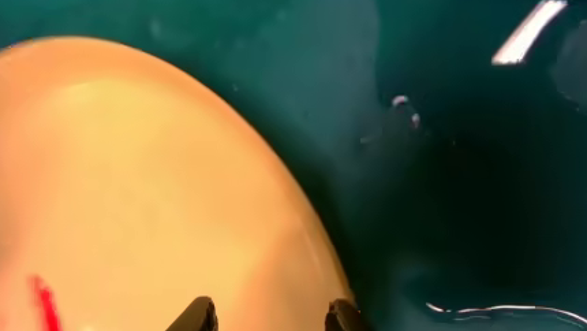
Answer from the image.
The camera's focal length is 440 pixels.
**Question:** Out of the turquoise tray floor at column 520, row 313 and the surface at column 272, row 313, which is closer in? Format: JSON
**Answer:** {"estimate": "turquoise tray floor at column 520, row 313"}

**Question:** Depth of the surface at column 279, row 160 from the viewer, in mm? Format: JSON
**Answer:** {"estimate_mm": 131}

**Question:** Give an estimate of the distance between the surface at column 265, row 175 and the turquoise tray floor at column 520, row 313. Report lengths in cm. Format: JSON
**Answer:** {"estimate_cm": 7.5}

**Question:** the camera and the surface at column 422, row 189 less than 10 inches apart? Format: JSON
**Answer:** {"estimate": true}

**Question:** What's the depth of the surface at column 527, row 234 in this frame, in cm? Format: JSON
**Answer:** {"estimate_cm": 11.0}

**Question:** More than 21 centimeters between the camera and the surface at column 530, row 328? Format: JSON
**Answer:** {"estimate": false}

